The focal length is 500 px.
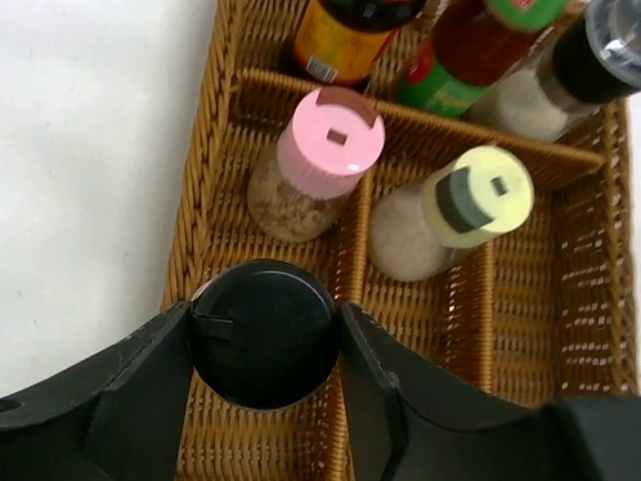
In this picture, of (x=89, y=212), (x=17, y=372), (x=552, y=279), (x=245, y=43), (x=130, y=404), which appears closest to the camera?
(x=130, y=404)

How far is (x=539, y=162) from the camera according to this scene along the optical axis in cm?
36.6

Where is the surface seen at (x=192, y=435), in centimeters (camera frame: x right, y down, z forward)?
(-7.7, 11.8, 29.3)

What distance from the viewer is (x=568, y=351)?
36.4cm

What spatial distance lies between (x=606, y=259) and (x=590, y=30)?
0.495ft

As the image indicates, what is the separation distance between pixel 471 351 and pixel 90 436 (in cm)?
28.3

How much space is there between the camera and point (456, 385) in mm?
84

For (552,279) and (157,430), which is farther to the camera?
(552,279)

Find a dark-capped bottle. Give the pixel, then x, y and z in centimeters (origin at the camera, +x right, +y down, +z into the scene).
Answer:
(263, 333), at (-1.5, 2.4, 13.0)

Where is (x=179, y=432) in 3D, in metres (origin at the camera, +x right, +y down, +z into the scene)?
(-0.035, 0.048, 0.120)

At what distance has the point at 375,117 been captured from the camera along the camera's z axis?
0.26 metres

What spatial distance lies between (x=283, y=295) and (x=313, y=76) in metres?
0.23

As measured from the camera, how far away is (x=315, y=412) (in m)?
0.32

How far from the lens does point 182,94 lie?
352mm

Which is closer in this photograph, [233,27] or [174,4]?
[233,27]

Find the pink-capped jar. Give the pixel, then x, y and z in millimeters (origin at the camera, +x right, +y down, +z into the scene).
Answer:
(330, 144), at (4, -46, 244)

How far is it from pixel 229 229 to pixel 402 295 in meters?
0.13

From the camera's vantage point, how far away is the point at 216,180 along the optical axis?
33.1cm

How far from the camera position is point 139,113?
34.0cm
